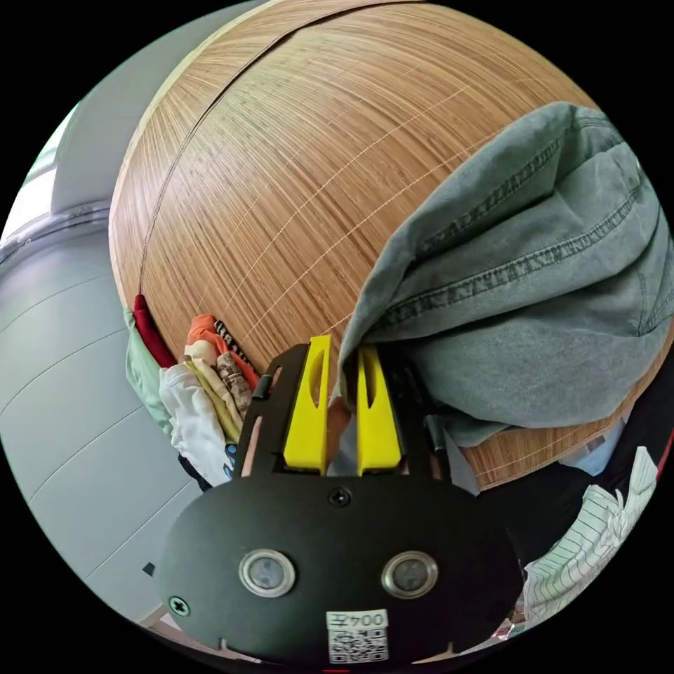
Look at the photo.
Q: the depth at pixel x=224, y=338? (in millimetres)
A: Approx. 251 millimeters.
